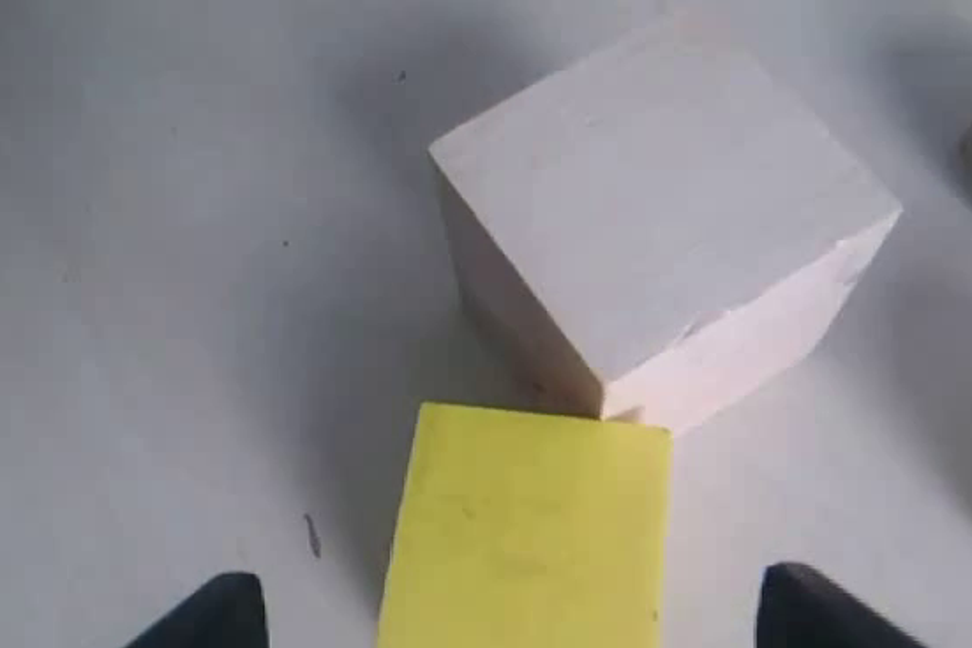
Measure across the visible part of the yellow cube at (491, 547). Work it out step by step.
Real size: about 5.8 cm
Opposite edges: (396, 536), (661, 567)
Apparent size = sqrt((661 - 396)^2 + (567 - 536)^2) = 267 px
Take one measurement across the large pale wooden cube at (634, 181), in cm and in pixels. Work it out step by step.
Real size: about 10.6 cm
Opposite edges: (562, 71), (764, 380)
Apparent size = sqrt((764 - 562)^2 + (380 - 71)^2) = 369 px
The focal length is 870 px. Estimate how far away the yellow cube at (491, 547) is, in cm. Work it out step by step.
Distance = focal length * real size / apparent size = 870 * 5.8 / 267 = 18.9 cm
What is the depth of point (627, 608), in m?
0.183
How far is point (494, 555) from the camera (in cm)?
18.9
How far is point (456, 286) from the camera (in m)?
0.290
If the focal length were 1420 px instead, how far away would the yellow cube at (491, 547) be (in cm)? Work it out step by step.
Distance = focal length * real size / apparent size = 1420 * 5.8 / 267 = 30.8 cm
